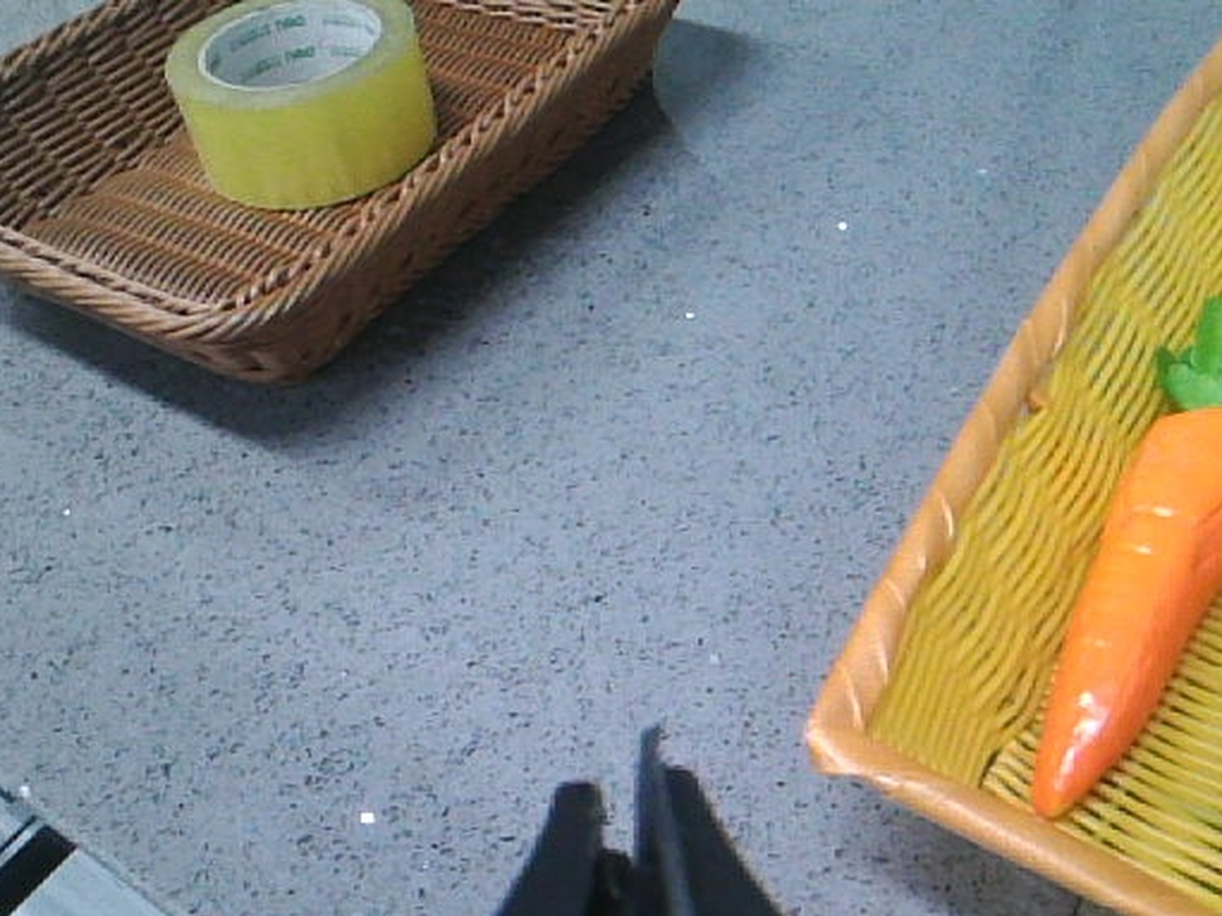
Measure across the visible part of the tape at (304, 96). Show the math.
Physical span ≈ 10.4 cm
Edge pixels: (187, 127), (423, 68)
Span in pixels = √((423 - 187)² + (127 - 68)²) = 243 px
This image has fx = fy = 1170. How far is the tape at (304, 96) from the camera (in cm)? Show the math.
Distance from the camera = focal length × physical span / span in pixels = 1170 × 10.4 / 243 = 50.1 cm
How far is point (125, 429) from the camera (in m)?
0.460
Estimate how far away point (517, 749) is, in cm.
35.1
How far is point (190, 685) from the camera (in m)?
0.377
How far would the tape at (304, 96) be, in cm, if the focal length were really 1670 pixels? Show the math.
Distance from the camera = focal length × physical span / span in pixels = 1670 × 10.4 / 243 = 71.5 cm
